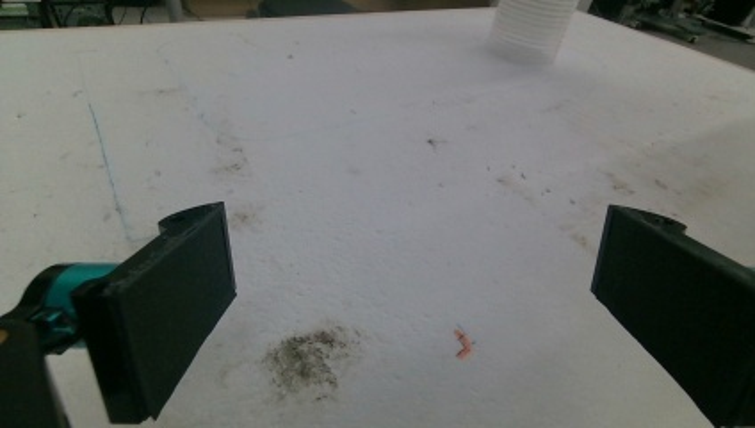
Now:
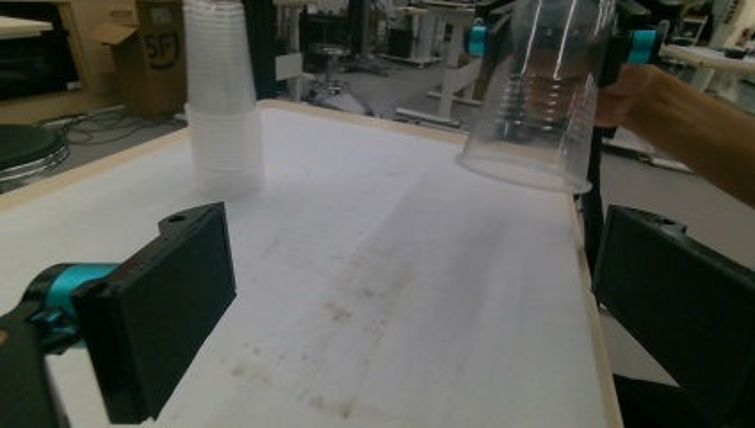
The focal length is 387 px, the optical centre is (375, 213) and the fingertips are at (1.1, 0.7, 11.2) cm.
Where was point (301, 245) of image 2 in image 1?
[585, 118]
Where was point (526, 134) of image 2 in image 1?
out of view
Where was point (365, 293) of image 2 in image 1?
[656, 182]
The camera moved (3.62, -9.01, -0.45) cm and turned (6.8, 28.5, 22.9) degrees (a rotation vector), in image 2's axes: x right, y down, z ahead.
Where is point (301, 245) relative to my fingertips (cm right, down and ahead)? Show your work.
Match in image 1: (585, 118)
Lens distortion: small
With the camera's turn undone = (585, 118) rotated by (-6.8, -28.5, -22.9) degrees = (340, 144)
Disparity in y = 144 - 245 = -101 px
Pixels from centre = 144 - 213 = -69 px
Depth = (focal length * move down - pixels from centre * move ahead) / disparity = (387 * (-9.01) - (-69) * (-0.45)) / (-101) = (-3486.87 - 31.05) / (-101) = -3517.92 / (-101) = 34.8 cm
Right of the camera = (x - centre x) * depth / focal length = (301 - 375) * 34.8 / 387 = -6.7 cm
Down from the camera = (y - centre y) * depth / focal length = (245 - 213) * 34.8 / 387 = 2.9 cm
From the fingertips = (right, down, depth) - fingertips = (-6.7, 2.9, 34.8) - (1.1, 0.7, 11.2) = (-7.8, 2.2, 23.6) cm
Would the fingertips close on that exact spot? no
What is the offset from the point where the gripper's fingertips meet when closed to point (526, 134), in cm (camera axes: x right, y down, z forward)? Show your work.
Match in image 1: out of view, so can't triangulate
Depth by eye ≈ 17.5 cm
Right of the camera = (x - centre x) * depth / focal length = (526 - 375) * 17.5 / 387 = 6.8 cm
Down from the camera = (y - centre y) * depth / focal length = (134 - 213) * 17.5 / 387 = -3.6 cm
From the fingertips = (right, down, depth) - fingertips = (6.8, -3.6, 17.5) - (1.1, 0.7, 11.2) = (5.7, -4.3, 6.3) cm
Would the fingertips close on that exact spot? no
